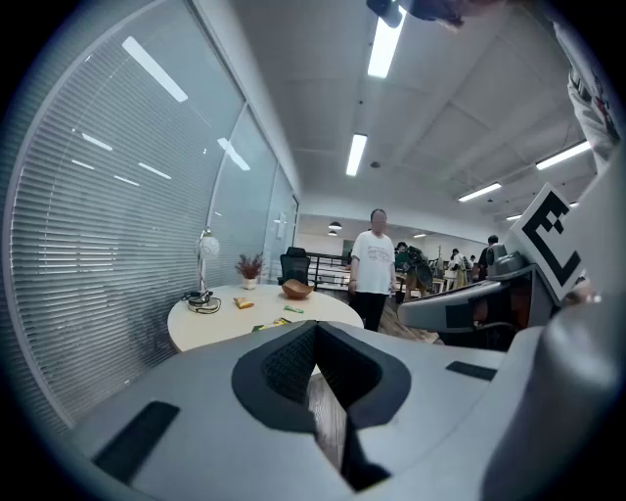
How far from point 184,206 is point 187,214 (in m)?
0.053

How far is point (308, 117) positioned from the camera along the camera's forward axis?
2192 mm

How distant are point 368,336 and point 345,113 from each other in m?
3.181

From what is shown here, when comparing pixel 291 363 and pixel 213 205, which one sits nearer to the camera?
pixel 291 363

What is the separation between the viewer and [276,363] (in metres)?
0.063

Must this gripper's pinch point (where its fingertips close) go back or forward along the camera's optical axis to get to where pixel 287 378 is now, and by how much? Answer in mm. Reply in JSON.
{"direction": "back", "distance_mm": 41}

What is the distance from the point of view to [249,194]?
144.7cm

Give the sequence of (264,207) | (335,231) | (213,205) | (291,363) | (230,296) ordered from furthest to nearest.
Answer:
1. (335,231)
2. (264,207)
3. (213,205)
4. (230,296)
5. (291,363)

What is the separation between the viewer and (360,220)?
397.4 centimetres

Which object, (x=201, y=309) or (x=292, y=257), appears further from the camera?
(x=292, y=257)

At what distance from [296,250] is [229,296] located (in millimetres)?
1701

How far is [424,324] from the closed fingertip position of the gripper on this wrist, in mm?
88

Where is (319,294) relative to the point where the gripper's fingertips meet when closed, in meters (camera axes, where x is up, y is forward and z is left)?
(-0.296, 1.016, -0.033)

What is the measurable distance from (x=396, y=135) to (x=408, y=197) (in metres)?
1.956

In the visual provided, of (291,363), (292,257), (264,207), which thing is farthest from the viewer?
(292,257)

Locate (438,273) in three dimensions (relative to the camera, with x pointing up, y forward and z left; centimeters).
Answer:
(-69.5, 349.7, -359.7)

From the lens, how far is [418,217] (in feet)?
12.377

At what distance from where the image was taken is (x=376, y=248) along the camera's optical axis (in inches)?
61.76

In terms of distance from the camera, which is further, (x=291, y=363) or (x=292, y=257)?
(x=292, y=257)

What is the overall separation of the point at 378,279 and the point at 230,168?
5.886ft

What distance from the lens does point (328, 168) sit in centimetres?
358.9

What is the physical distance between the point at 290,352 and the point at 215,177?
123.6cm

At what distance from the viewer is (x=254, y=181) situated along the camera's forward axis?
1493mm

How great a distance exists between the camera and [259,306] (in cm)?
74.0

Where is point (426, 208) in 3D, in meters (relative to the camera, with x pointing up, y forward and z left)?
(1.222, 3.728, -3.391)

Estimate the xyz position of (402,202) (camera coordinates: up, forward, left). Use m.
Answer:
(1.366, 3.771, -2.540)

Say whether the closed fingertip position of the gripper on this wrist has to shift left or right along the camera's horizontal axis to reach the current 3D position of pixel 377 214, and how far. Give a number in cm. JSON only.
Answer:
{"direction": "right", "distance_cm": 72.4}
